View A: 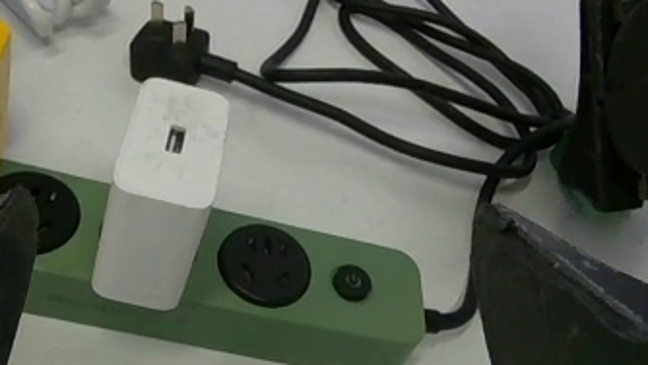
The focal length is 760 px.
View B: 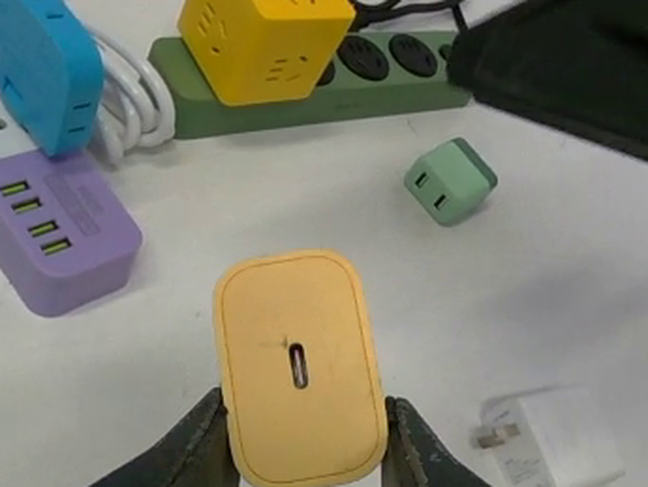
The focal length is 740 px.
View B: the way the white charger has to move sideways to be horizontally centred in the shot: left.
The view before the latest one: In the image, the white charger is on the left.
